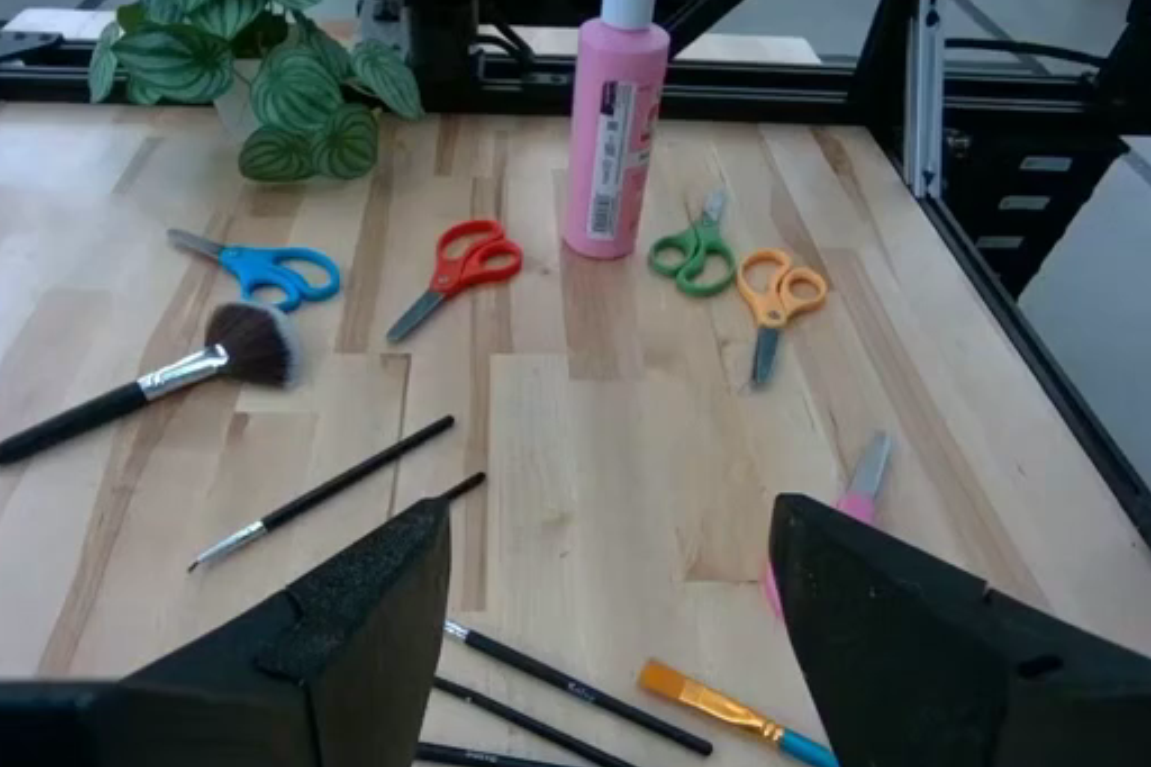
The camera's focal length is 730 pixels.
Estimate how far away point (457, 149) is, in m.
0.562
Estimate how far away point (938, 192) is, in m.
0.552
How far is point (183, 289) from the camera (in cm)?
43.7
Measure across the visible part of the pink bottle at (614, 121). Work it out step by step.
Real span ≈ 4.8 cm
Endpoints: (571, 117), (654, 125)
Span in pixels = √((654 - 571)² + (125 - 117)²) = 83 px
